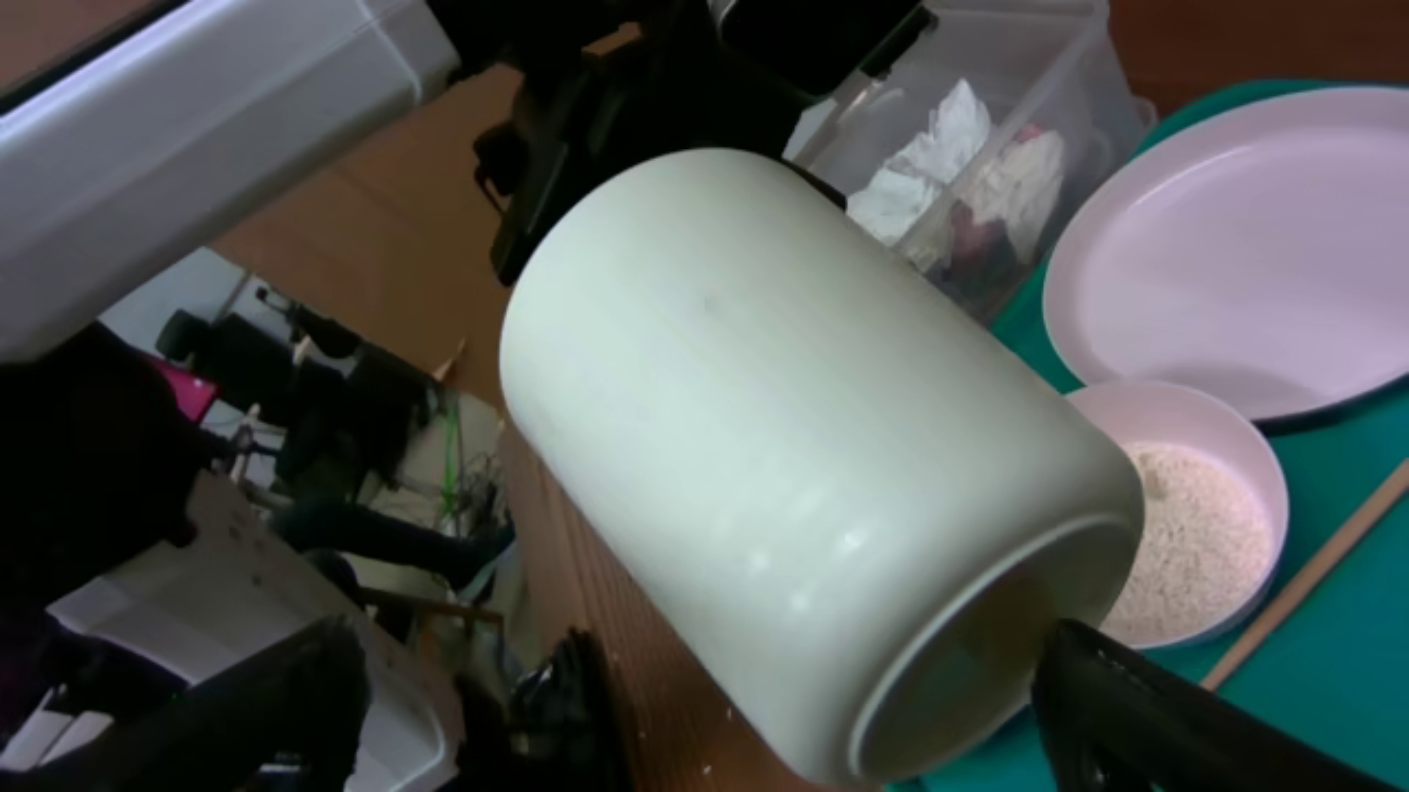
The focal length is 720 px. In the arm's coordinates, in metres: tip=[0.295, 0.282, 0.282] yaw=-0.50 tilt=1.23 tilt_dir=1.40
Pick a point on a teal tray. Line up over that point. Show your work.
Teal tray: at (1324, 680)
Going straight down, the gripper lands at: (696, 655)
Error right in the picture ≈ 0.052 m
Error up in the picture ≈ 0.051 m, ignoring height (the point only appears below the landing spot because of the viewpoint)
Picture right, in the arm's axes = (cos(yaw), sin(yaw)) = (cos(-0.50), sin(-0.50)) = (0.878, -0.479)
Picture up, in the arm's axes = (-sin(yaw), cos(yaw)) = (0.479, 0.878)
Move = error right × picture right + error up × picture up = 0.052 × (0.878, -0.479) + 0.051 × (0.479, 0.878) = (0.070, 0.020) m
New position = tip + move = (0.295, 0.282) + (0.070, 0.020) = (0.365, 0.302) m
Distance to move = √(0.070² + 0.020²) = 0.073 m
Lined up before the move (within 0.02 m)? 0.073 ≥ 0.02, so no
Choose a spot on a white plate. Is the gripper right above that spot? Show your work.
White plate: at (1225, 289)
Going straight down, the gripper lands at: (696, 655)
Error right in the picture ≈ 0.093 m
Error up in the picture ≈ 0.231 m
Picture right, in the arm's axes = (cos(yaw), sin(yaw)) = (cos(-0.50), sin(-0.50)) = (0.878, -0.479)
Picture up, in the arm's axes = (-sin(yaw), cos(yaw)) = (0.479, 0.878)
Move = error right × picture right + error up × picture up = 0.093 × (0.878, -0.479) + 0.231 × (0.479, 0.878) = (0.192, 0.158) m
New position = tip + move = (0.295, 0.282) + (0.192, 0.158) = (0.487, 0.440) m
Distance to move = √(0.192² + 0.158²) = 0.249 m
Lined up (within 0.02 m)? 0.249 ≥ 0.02, so no
